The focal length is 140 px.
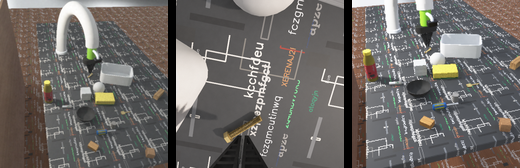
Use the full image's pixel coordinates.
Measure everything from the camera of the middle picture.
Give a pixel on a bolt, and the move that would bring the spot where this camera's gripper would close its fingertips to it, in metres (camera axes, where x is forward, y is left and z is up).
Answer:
(241, 129), offset (0.020, 0.005, 0.003)

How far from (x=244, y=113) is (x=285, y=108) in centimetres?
5.1

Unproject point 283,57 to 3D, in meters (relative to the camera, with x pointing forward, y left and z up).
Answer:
(0.169, -0.027, 0.031)

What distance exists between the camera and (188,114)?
17.4 cm

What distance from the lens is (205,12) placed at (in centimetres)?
15.5

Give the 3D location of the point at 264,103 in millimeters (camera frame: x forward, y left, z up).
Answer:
(178, -5, -25)

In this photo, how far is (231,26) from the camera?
0.160 m

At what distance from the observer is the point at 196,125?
0.583ft

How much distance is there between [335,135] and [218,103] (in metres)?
0.155

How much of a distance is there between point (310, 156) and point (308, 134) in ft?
0.104

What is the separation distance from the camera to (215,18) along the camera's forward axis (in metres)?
0.157

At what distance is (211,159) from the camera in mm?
187

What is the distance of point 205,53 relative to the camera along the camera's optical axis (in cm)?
16.3

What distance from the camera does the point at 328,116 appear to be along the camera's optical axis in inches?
7.31
